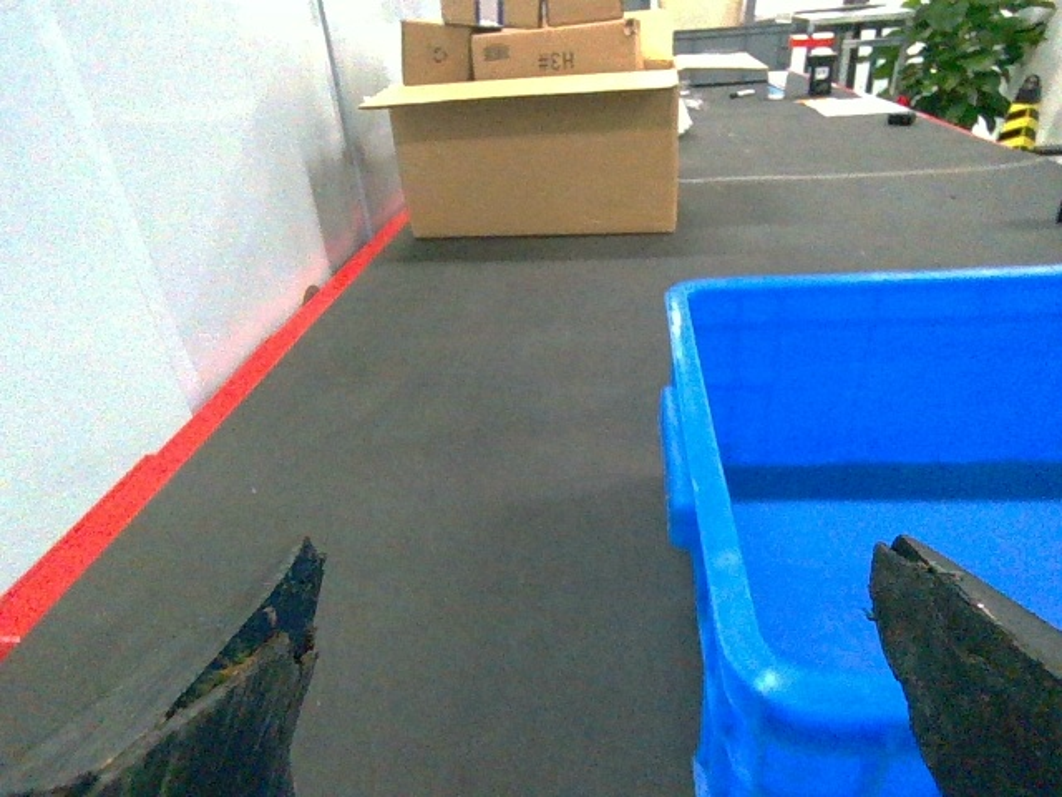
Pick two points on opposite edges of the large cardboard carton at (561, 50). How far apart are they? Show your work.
Actual size ≈ 25.3 cm
Edges: (474, 58), (639, 44)
Apparent size = √((639 - 474)² + (58 - 44)²) = 166 px
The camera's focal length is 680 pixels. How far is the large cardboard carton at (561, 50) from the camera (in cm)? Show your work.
Depth = focal length × actual size / apparent size = 680 × 25.3 / 166 = 103.6 cm
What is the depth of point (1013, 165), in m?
1.335
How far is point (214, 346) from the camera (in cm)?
77.8
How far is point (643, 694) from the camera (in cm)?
39.2
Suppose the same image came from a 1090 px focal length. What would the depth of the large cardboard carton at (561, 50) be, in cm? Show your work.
Depth = focal length × actual size / apparent size = 1090 × 25.3 / 166 = 166.1 cm
